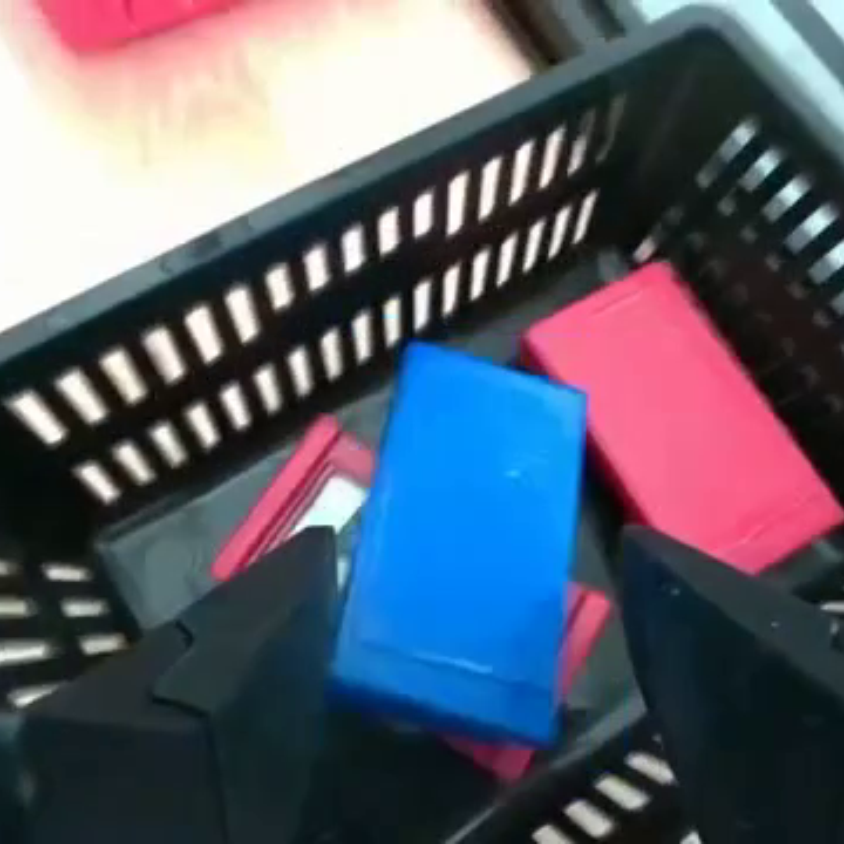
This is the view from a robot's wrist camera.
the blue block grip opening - 3 cm
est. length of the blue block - 5 cm
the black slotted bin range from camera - 11 cm
